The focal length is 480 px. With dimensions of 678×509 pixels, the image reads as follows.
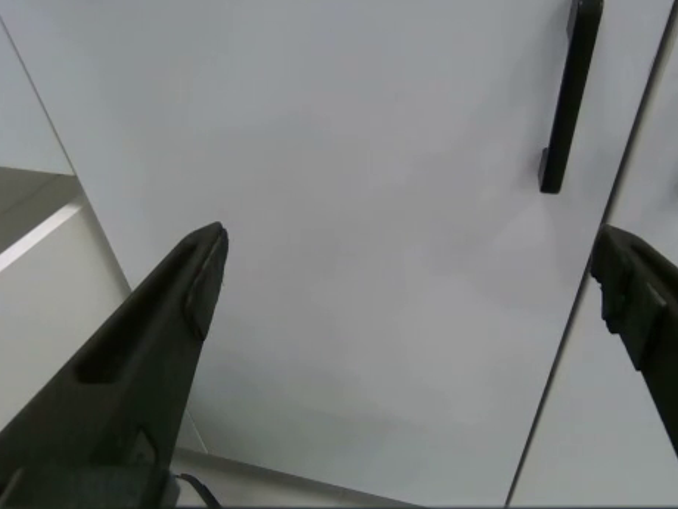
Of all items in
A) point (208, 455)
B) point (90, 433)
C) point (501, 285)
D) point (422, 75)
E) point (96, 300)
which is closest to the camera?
point (90, 433)

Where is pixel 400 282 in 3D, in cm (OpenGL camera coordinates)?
(4.8, -2.2, -37.2)

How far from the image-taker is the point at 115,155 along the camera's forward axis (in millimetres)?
356

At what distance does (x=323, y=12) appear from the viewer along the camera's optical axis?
25.3 centimetres

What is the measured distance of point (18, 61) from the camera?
32.7 centimetres

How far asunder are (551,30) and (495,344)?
0.246 meters

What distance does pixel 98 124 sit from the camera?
342 mm

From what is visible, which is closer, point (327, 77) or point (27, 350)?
point (327, 77)

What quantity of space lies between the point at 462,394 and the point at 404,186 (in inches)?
9.16

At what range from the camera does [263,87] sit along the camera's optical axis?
290 millimetres

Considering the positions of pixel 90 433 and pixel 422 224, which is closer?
pixel 90 433

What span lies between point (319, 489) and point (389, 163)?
530mm

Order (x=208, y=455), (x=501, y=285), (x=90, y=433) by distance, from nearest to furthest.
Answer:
(x=90, y=433) < (x=501, y=285) < (x=208, y=455)

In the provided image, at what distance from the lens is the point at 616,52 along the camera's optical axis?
23.8 cm

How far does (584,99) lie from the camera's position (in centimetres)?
25.6

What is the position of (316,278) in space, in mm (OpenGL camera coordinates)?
(-17, -19, -390)

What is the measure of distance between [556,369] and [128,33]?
0.399 m

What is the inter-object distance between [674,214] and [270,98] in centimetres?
26.7

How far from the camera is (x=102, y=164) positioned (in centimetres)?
36.6

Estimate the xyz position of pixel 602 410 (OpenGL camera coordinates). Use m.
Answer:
(0.238, -0.141, -0.415)

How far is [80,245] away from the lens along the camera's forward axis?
43.8 centimetres

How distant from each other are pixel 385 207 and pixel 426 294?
0.087 meters

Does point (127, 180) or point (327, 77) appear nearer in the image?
point (327, 77)
